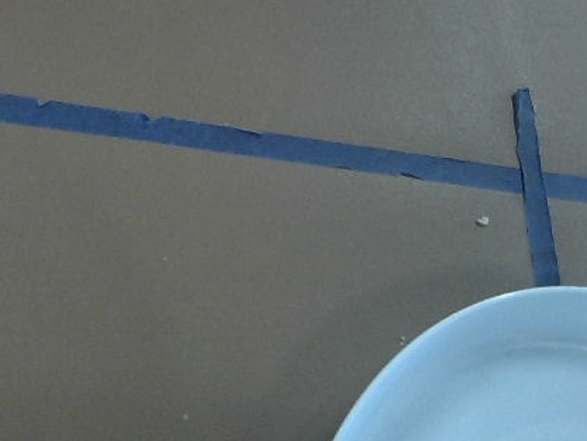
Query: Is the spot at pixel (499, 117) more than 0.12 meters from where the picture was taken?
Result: yes
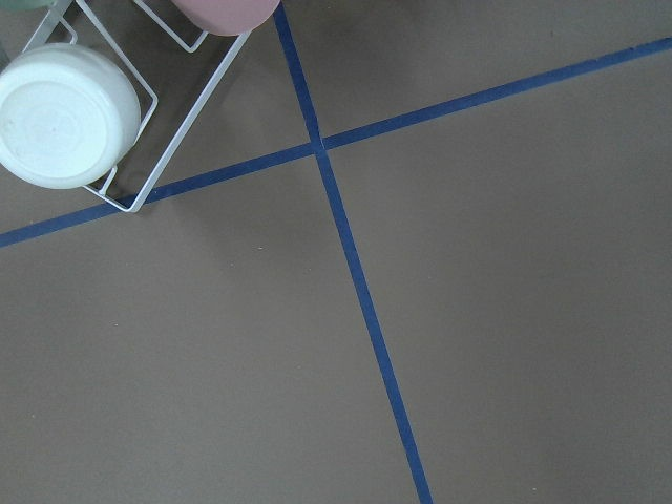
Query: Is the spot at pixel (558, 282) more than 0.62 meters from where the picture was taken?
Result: no
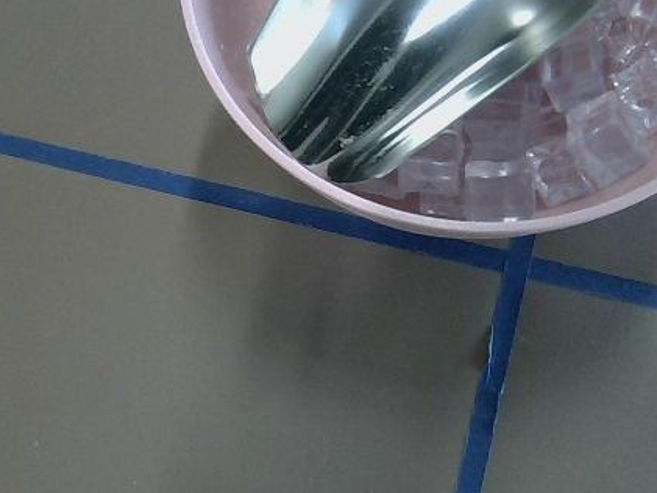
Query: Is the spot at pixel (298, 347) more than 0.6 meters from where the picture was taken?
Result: no
